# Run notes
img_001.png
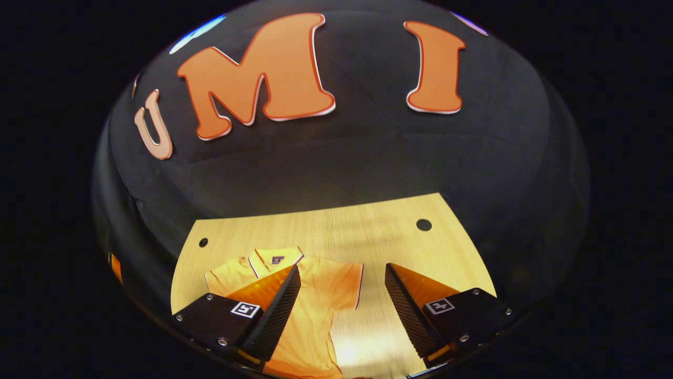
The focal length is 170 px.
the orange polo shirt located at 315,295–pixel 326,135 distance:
0.446 m
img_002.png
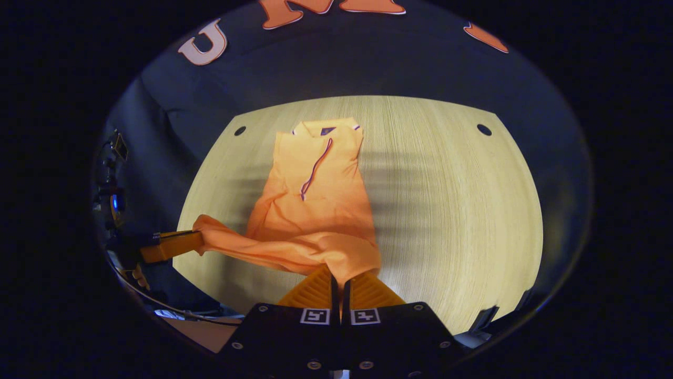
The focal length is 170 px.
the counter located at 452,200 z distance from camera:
0.275 m
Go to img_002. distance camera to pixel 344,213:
0.302 m
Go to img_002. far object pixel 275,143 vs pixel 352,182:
Pixel 275,143
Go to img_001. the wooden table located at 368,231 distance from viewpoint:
0.510 m
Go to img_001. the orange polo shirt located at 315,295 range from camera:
0.360 m
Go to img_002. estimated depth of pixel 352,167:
0.344 m
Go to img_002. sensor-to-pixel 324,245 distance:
0.148 m
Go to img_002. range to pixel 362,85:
0.438 m
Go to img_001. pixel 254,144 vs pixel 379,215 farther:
Pixel 379,215
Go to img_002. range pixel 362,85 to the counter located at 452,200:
0.462 m
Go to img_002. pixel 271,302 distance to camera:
0.244 m
